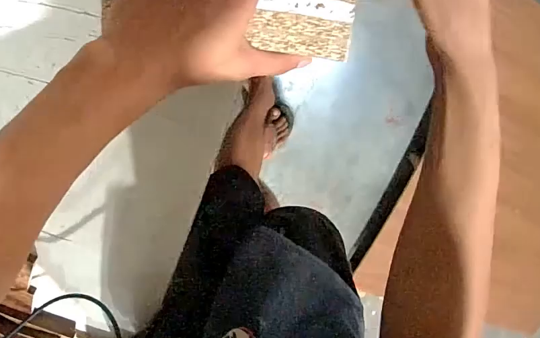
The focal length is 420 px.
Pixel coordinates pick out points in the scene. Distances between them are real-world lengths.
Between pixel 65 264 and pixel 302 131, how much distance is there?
908 mm

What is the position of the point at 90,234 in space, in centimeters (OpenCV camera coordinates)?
(-20.8, 7.5, 44.9)

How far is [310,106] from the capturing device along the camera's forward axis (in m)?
1.254

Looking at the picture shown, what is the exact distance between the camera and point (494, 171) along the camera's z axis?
260 millimetres

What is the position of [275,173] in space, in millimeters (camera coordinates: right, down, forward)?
(16, 13, 1293)

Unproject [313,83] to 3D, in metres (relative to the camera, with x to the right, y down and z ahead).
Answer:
(0.139, -0.259, 1.243)

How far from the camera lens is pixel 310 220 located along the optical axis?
747 millimetres

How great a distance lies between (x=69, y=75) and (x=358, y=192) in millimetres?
1200

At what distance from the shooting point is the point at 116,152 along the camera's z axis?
397mm

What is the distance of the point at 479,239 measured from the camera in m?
0.262

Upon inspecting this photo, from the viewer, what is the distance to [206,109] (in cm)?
38.3

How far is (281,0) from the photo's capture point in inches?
11.04

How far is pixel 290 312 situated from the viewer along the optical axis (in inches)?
18.80

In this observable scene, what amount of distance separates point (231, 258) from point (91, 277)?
0.179 metres

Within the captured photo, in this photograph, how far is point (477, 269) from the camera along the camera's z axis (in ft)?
0.865
